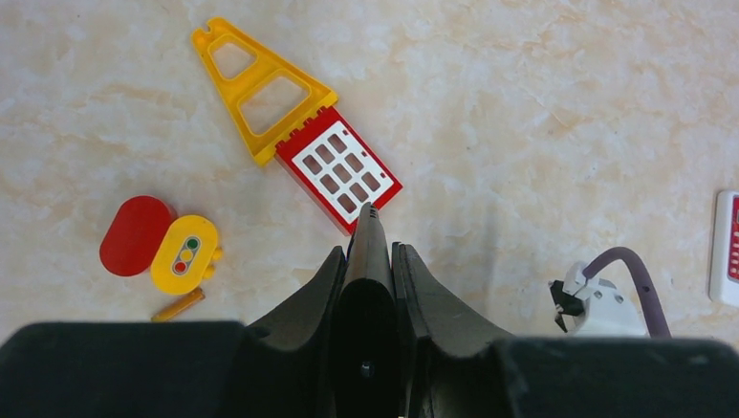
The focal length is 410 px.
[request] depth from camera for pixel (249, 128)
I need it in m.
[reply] 0.358
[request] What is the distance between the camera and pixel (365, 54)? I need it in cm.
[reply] 40.4
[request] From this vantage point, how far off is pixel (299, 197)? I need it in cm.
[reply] 37.7
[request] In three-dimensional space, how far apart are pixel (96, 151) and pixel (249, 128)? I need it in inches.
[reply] 4.9
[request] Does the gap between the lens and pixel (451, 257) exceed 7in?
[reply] Yes
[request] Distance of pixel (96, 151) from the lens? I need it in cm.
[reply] 34.2
